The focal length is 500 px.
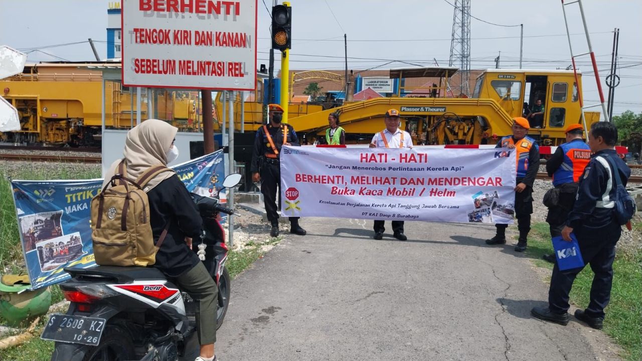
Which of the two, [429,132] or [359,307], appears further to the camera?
[429,132]

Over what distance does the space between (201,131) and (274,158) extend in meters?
6.03

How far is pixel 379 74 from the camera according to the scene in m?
57.6

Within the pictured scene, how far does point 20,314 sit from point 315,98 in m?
18.4

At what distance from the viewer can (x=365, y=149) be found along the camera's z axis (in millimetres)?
7516

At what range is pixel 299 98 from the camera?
840 inches

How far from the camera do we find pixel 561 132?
1742cm

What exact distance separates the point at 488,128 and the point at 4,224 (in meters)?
14.0

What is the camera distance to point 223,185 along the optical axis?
12.8 ft

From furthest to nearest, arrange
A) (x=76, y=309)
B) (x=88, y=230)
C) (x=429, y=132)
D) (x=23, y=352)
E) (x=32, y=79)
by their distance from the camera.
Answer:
1. (x=32, y=79)
2. (x=429, y=132)
3. (x=88, y=230)
4. (x=23, y=352)
5. (x=76, y=309)

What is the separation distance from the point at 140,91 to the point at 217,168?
687 centimetres

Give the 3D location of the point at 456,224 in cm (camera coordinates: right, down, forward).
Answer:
(245, 79, 895)

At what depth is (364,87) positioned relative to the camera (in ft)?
95.0

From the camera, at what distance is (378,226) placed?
750 cm

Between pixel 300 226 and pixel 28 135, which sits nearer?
pixel 300 226

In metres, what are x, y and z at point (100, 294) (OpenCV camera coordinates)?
(-1.22, 0.63, 2.74)

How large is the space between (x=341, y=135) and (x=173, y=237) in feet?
26.7

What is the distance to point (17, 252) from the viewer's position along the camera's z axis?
6.56 metres

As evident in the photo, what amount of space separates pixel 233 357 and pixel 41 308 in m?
1.83

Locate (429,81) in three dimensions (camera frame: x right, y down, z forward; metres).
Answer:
(4.76, -4.34, 21.81)

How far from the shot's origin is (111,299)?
2779 mm

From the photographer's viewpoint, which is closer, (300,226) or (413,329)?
(413,329)

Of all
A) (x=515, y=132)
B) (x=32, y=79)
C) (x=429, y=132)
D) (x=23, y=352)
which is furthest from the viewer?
(x=32, y=79)
